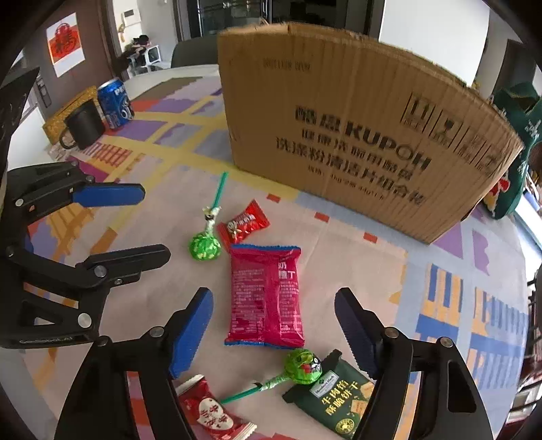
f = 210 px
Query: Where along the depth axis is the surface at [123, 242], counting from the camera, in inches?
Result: 7.1 in.
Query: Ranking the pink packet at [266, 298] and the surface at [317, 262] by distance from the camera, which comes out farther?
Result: The surface at [317, 262].
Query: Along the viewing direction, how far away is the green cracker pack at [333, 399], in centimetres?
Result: 10.6 cm.
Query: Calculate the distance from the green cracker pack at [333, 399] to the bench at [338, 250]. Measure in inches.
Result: 4.9 in.
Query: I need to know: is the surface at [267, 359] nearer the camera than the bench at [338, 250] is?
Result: Yep.
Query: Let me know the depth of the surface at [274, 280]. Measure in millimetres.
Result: 149 mm.
